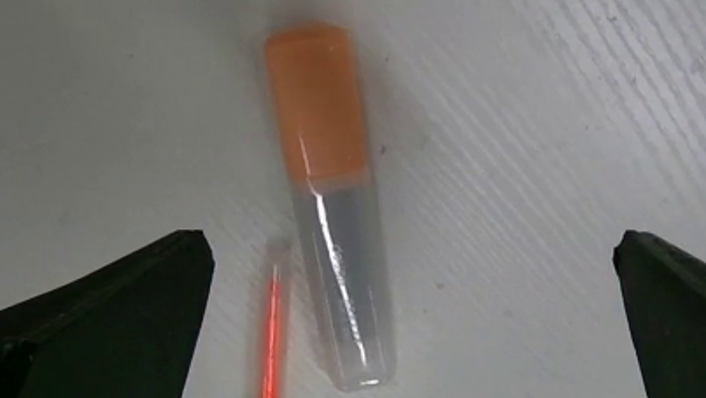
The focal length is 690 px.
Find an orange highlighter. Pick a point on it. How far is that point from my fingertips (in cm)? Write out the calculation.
Where the fingertips would meet: at (412, 244), depth ≈ 14.9 cm
Orange highlighter: at (312, 58), depth ≈ 18.6 cm
Ahead = object depth - fingertip depth = 18.6 - 14.9 = 3.7 cm
Right of the fingertips ≈ -2.9 cm
Down from the fingertips ≈ -4.6 cm
Straight-line distance = √(ahead² + right² + down²) = √(3.7² + (-2.9)² + (-4.6)²) = 6.6 cm
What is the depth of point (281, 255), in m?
0.219
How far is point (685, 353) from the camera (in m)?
0.111
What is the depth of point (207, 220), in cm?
21.2
